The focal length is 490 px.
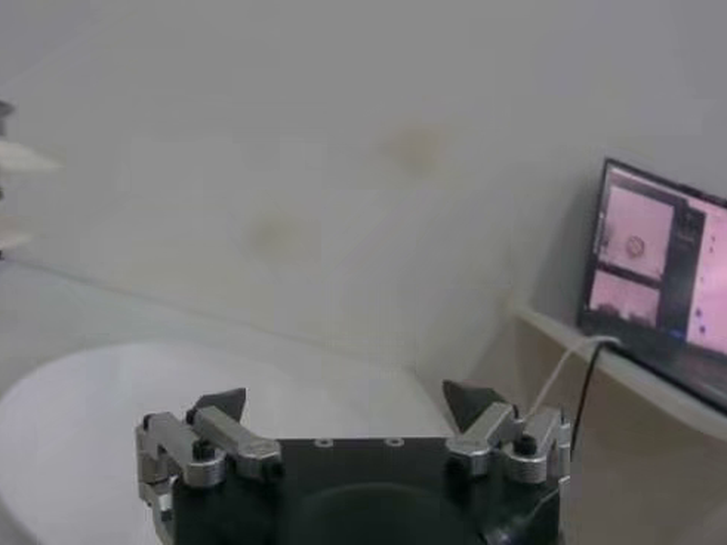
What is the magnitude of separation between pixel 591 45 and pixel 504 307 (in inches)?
16.07

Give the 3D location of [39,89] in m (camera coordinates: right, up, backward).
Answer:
(-0.436, 0.246, -0.622)

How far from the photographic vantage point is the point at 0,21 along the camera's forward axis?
23.55 inches

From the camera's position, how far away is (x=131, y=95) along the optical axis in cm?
64.5

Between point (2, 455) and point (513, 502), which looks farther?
point (2, 455)

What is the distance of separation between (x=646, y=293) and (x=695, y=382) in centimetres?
24.3

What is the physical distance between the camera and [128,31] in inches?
24.76

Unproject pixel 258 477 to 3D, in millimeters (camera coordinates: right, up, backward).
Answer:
(-32, -62, -143)

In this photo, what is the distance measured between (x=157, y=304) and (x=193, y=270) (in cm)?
7.0

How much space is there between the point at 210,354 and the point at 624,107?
70.3cm

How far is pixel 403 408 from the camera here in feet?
2.101

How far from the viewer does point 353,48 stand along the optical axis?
2.222ft

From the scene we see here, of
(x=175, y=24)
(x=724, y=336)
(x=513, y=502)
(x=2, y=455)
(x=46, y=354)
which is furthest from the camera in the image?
(x=724, y=336)

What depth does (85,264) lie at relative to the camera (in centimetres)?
66.0

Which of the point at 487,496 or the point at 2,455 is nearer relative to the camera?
the point at 487,496

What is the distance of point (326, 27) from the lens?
2.184 feet

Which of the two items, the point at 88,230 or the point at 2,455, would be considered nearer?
the point at 2,455

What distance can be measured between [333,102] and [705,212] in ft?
1.957

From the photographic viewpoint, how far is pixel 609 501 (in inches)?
25.74

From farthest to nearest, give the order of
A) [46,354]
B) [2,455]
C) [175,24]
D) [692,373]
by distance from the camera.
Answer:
1. [175,24]
2. [692,373]
3. [46,354]
4. [2,455]

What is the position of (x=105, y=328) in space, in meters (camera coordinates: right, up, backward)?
(-0.303, -0.065, -0.549)

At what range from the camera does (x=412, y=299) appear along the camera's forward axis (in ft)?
2.535

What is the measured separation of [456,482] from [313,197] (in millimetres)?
596
